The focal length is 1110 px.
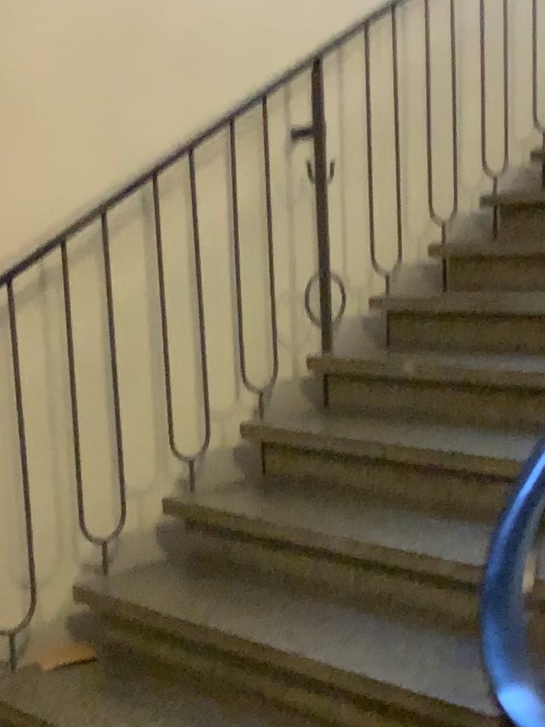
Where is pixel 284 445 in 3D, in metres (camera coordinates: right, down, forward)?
(0.03, 0.23, 3.17)

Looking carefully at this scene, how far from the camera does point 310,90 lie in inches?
142

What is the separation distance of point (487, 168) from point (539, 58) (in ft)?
1.79

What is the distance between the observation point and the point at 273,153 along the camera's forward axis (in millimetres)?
3511

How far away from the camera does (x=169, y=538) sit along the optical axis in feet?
10.1

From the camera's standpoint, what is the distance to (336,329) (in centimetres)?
366

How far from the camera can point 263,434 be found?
3255 mm

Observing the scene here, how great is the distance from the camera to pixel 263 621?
2480 millimetres

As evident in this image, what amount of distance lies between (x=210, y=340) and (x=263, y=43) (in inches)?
36.9

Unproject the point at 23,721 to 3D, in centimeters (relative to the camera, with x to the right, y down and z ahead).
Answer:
(-57, 82, 251)

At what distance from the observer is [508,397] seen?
2.84 meters

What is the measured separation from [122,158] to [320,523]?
3.86ft

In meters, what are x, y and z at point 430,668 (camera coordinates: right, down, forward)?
(0.31, 0.60, 2.14)

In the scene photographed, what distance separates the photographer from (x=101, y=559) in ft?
10.1

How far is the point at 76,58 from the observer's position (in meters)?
2.99
